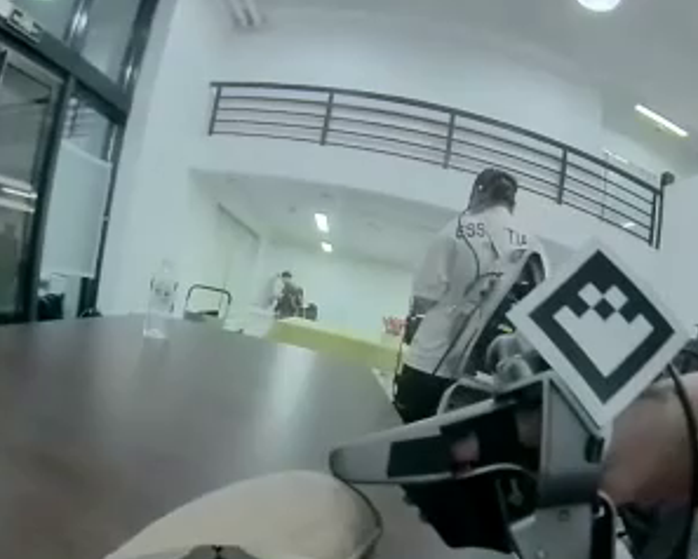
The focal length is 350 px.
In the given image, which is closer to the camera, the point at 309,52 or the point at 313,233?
the point at 309,52

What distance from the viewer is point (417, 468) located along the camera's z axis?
0.190 metres

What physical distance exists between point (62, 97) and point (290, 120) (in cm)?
264.6

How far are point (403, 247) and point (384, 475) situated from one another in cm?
543.1

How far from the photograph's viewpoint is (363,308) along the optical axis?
18.942 ft

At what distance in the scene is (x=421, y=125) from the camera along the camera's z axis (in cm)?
448.7

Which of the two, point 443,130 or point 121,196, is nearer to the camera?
point 121,196

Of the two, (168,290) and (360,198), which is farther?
(360,198)

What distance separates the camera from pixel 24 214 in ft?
6.952

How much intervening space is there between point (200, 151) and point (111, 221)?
5.312ft

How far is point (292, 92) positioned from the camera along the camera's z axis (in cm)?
446.7

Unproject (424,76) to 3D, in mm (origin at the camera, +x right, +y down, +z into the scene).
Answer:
(1033, -2492, 4561)

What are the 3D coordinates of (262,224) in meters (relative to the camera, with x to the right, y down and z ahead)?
(-1.363, -0.935, 5.847)

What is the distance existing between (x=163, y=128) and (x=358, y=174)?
219.6cm

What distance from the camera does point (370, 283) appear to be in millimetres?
5852

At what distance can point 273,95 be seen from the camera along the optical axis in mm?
4473

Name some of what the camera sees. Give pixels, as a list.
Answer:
- case (240, 524)

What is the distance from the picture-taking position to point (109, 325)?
0.803 metres
